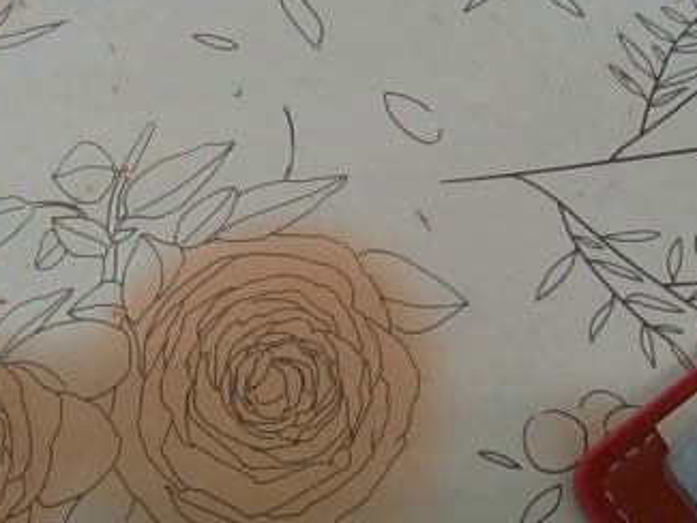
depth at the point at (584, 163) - 120 millimeters
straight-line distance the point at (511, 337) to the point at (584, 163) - 28 millimeters
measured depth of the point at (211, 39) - 130 millimeters
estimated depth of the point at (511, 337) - 112 millimeters
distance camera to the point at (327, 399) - 111 millimeters
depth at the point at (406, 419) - 110 millimeters
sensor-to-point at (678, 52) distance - 124 millimeters
